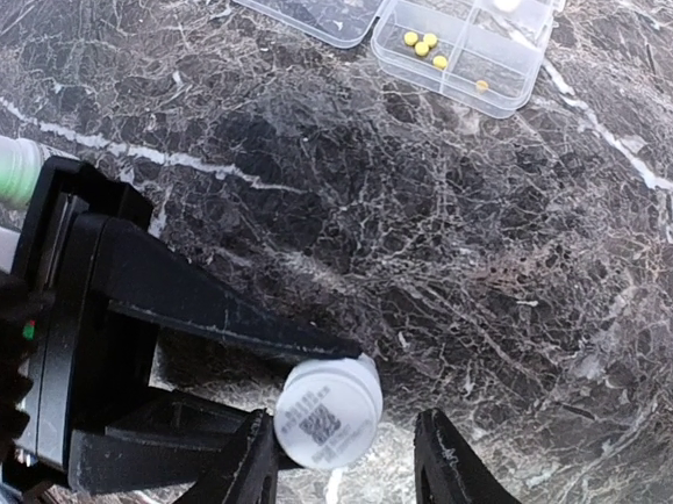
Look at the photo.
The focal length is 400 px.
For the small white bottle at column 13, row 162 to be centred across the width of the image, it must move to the right.
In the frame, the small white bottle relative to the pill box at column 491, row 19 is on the left.
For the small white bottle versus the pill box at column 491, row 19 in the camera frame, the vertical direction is down.
